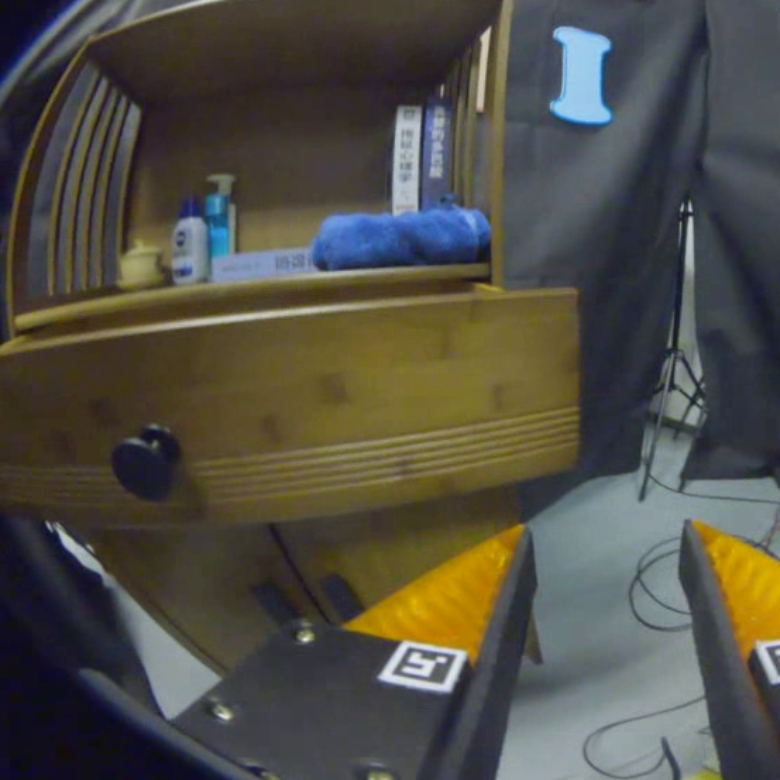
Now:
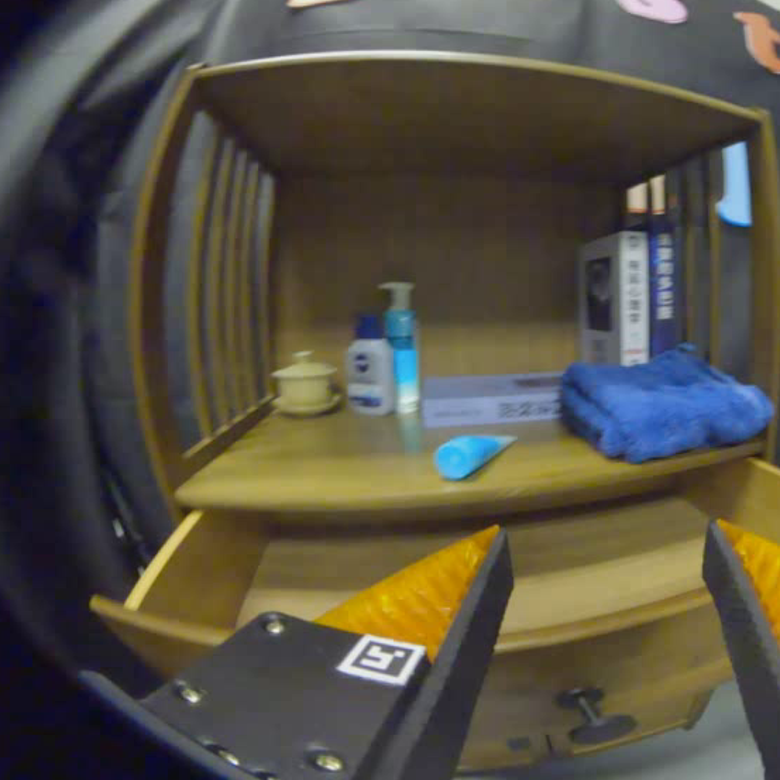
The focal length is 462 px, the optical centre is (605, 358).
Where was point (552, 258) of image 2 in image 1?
[370, 151]
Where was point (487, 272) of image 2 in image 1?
[304, 165]
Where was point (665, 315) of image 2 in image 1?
[435, 173]
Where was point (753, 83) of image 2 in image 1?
[609, 5]
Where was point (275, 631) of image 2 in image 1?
on the gripper
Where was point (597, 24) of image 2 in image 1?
out of view
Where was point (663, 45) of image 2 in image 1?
out of view
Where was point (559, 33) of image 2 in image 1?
out of view
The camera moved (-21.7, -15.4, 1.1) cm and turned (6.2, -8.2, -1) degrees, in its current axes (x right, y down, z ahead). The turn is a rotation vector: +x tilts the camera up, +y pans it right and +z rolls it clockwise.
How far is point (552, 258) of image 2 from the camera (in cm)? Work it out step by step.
In image 1: (370, 151)
Lens distortion: too large to triangulate
Depth ≈ 68.8 cm
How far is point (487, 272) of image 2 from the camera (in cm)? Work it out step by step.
In image 1: (304, 165)
Lens distortion: too large to triangulate
Depth ≈ 65.0 cm
